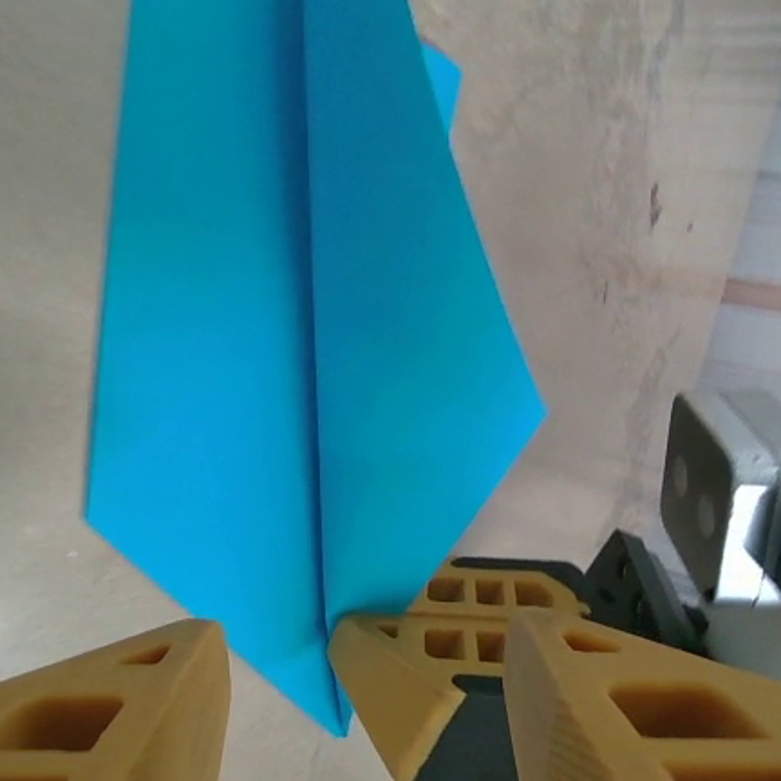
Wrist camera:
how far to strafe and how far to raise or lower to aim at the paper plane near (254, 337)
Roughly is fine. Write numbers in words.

Left two centimetres / up two centimetres

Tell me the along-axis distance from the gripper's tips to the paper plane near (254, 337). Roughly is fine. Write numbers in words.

Seven centimetres

